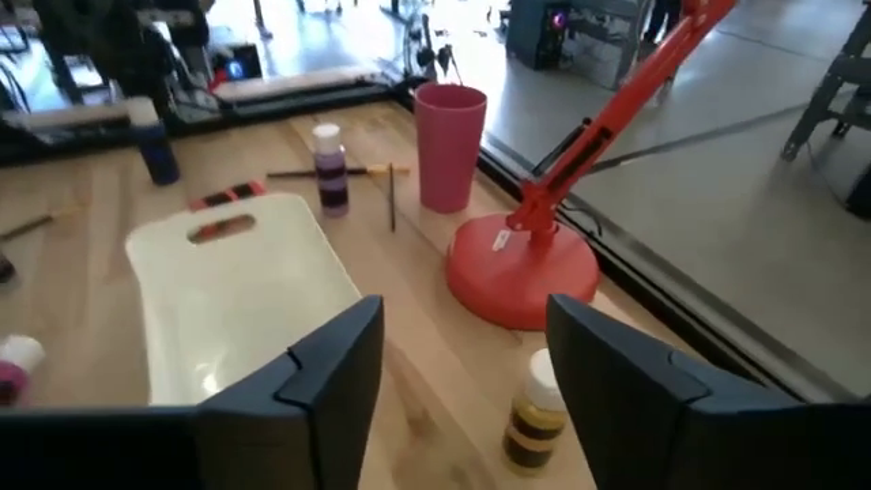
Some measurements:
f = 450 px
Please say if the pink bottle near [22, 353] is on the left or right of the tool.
left
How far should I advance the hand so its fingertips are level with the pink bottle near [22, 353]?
around 7 in
